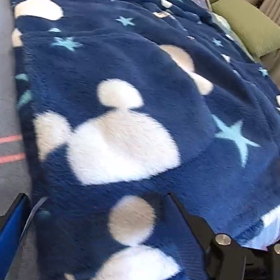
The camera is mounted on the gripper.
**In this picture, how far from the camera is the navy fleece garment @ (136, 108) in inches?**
5.2 in

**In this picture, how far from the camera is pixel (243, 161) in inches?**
6.0 in

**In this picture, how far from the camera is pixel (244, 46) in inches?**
41.6 in

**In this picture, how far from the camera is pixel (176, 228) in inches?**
3.9 in

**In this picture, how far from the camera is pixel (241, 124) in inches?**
6.9 in

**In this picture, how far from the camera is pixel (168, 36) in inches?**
9.2 in

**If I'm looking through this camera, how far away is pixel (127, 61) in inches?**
6.3 in

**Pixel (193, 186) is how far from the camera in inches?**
4.9 in

